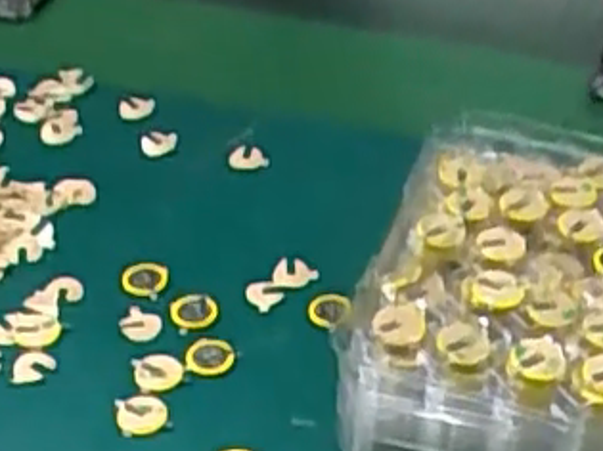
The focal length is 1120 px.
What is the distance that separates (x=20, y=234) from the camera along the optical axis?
0.55 meters

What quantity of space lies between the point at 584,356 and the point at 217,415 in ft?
0.50

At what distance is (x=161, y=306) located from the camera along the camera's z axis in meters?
0.51

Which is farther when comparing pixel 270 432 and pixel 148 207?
pixel 148 207

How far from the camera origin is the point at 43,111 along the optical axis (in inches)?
24.56

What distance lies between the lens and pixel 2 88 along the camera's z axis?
2.072ft

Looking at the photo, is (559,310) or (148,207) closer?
(559,310)

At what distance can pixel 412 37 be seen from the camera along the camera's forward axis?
0.78m

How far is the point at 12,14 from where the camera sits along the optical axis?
73.2cm

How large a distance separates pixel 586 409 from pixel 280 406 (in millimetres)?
129

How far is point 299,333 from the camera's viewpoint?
1.651ft

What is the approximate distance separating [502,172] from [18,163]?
255 millimetres

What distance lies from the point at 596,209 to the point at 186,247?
196 millimetres

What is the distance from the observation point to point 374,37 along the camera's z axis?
740 millimetres

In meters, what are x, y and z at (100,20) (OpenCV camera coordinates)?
(-0.123, -0.127, 0.706)

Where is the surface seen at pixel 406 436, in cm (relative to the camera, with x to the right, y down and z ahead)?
(4.1, 8.1, 42.6)

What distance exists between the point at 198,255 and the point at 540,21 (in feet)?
1.25

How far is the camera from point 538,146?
0.52 metres

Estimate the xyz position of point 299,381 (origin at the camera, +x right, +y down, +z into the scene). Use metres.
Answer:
(0.000, 0.066, 0.472)

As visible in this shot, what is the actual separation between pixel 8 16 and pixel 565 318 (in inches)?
17.69
